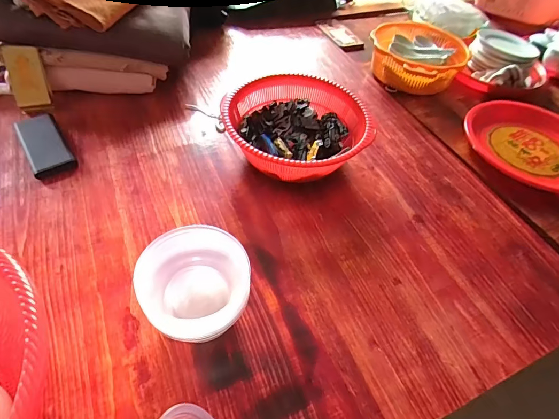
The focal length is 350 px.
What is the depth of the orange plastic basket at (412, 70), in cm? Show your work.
Endpoints: (371, 58), (469, 58)
Real size ≈ 22.8 cm
Size in the image = 469 − 371 = 98 px
Distance = focal length × real size ÷ size in the image = 350 × 22.8 ÷ 98 = 81.4 cm
